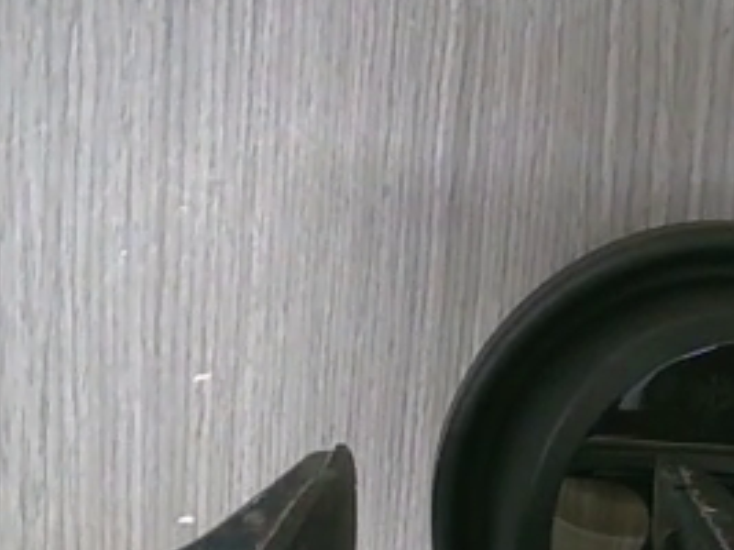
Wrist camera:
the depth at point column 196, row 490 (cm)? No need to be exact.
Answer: 26
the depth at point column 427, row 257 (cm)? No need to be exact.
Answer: 25
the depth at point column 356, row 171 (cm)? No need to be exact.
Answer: 25
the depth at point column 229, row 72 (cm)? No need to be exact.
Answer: 25
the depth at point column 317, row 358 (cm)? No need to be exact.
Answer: 25
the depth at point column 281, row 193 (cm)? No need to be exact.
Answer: 25
